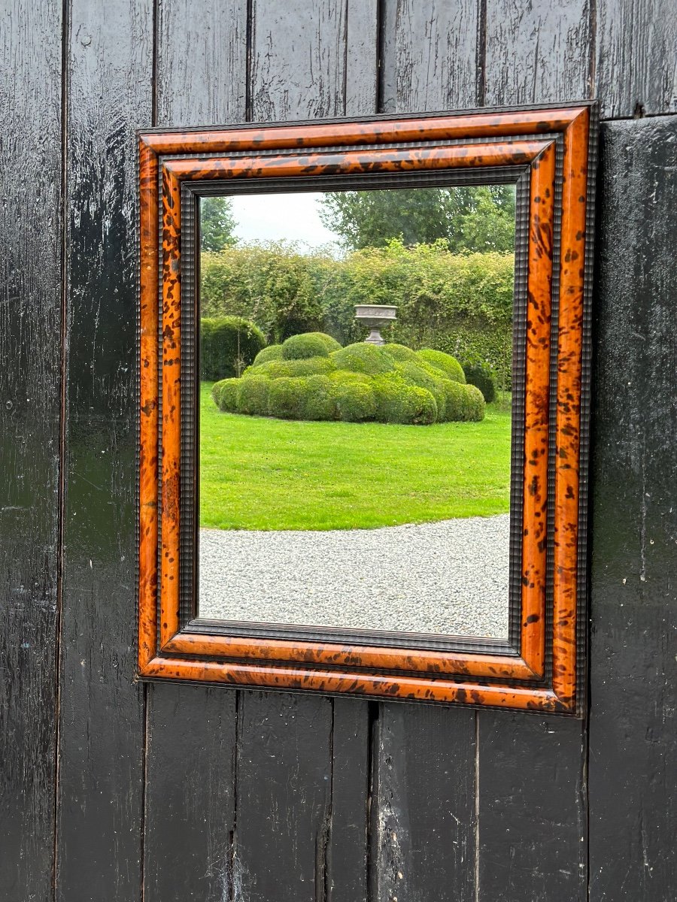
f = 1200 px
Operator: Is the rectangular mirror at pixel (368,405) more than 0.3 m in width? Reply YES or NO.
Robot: YES.
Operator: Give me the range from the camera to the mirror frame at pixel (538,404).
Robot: 1.82 m.
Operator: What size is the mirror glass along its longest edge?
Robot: 0.69 m.
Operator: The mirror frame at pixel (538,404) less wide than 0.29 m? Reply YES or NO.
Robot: NO.
